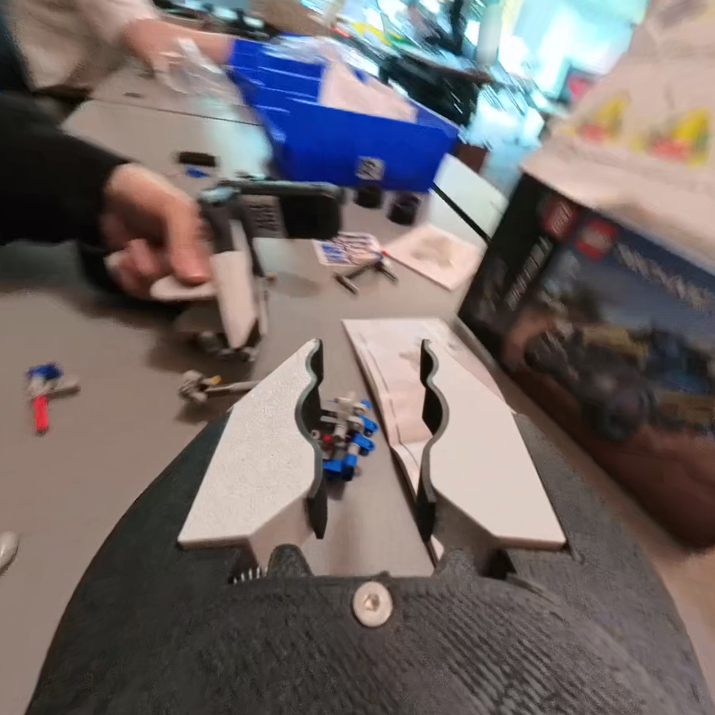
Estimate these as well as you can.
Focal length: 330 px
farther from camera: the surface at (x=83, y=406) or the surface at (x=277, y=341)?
surface at (x=277, y=341)
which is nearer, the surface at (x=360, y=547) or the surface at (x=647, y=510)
surface at (x=360, y=547)
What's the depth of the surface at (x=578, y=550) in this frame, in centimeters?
5.7
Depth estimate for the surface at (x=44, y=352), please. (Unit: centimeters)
23.4
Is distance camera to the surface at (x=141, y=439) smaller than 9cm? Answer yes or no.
No.
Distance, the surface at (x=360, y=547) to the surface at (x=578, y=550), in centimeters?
14.5
